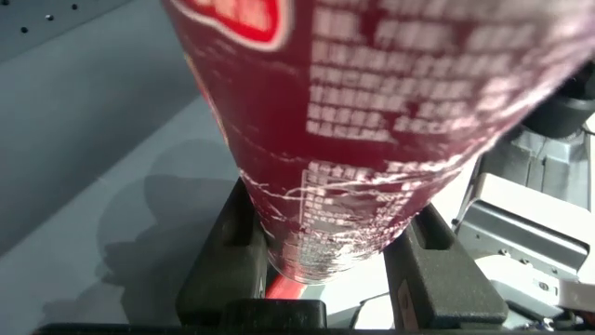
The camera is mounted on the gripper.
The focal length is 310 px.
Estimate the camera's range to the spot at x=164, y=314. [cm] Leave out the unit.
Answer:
17.7
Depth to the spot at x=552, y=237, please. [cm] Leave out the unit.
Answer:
38.0
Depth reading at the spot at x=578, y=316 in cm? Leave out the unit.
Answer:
32.8
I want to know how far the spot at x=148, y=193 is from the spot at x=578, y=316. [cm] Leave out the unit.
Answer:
44.9
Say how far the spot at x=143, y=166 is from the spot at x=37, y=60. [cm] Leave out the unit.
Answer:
14.9
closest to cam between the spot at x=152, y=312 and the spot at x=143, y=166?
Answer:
spot at x=152, y=312
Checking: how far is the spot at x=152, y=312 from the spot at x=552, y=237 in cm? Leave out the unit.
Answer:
45.4
